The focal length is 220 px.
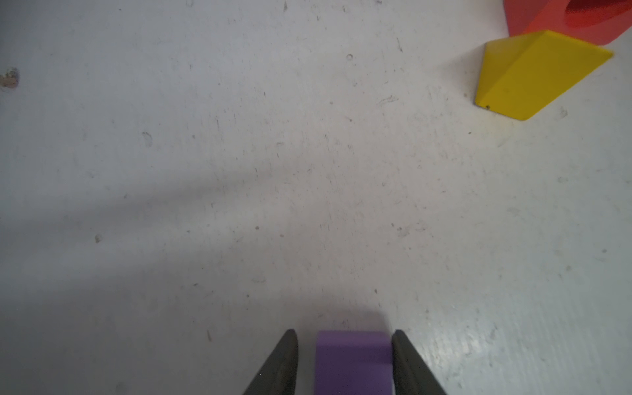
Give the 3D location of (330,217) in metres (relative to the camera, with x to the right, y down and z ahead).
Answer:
(-0.005, 0.000, 0.109)

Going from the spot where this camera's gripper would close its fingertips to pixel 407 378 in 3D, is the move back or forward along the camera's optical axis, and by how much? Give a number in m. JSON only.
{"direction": "back", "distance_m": 0.023}

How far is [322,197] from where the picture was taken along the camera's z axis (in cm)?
11.1

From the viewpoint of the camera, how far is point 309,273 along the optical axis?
10.4 cm

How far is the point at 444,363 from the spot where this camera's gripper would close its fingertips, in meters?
0.05

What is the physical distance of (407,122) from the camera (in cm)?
12.0

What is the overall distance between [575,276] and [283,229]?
0.14 metres

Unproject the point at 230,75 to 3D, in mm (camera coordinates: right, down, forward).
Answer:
(-62, -73, 122)

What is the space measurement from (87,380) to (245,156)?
111 mm

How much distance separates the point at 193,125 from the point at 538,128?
0.19m

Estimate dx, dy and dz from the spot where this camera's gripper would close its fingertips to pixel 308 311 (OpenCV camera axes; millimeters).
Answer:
(-14, -11, 6)

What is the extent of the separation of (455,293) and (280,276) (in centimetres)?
8.2

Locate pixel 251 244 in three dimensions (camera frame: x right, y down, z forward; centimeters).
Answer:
(-4.3, 1.3, 10.5)

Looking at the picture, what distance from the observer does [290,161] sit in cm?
11.4

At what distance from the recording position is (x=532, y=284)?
0.11 m

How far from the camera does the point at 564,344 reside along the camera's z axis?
0.10 metres

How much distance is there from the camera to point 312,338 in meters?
0.10

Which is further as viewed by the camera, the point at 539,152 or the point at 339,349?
the point at 539,152

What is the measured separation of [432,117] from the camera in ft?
0.40

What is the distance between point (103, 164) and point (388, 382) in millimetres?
161

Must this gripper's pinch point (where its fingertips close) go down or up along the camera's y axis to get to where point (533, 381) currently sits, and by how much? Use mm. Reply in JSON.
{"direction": "down", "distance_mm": 18}

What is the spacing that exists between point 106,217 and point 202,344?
73 millimetres

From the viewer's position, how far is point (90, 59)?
0.12 m

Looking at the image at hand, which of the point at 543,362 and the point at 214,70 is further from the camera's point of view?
the point at 214,70

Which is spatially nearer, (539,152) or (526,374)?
(526,374)
